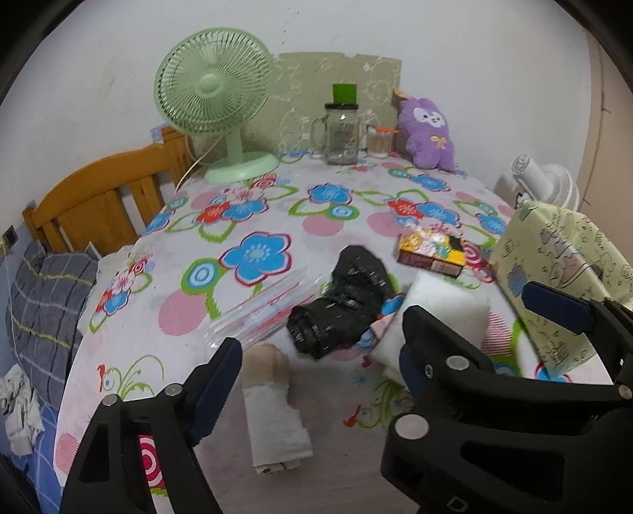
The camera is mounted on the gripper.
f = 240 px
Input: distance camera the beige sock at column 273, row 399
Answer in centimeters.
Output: I'd say 13.8cm.
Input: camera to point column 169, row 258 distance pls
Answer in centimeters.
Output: Somewhere near 27.2cm.
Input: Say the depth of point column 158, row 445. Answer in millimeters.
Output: Approximately 42mm.
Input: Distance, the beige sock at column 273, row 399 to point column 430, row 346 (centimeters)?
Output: ~10.4cm
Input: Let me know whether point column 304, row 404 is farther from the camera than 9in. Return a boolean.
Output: false
